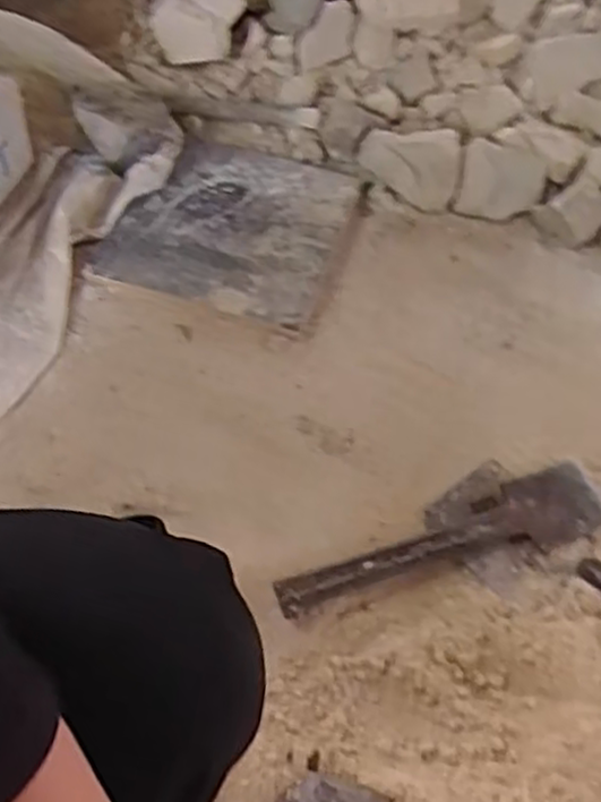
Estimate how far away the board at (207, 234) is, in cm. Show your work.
Edge pixels: (92, 248), (319, 311)
Physical span ≈ 27.1 cm
Span in the image = √((319 - 92)² + (311 - 248)²) = 236 px
Focal length ≈ 850 px
Depth = focal length × physical span / span in the image = 850 × 27.1 / 236 = 97.6 cm
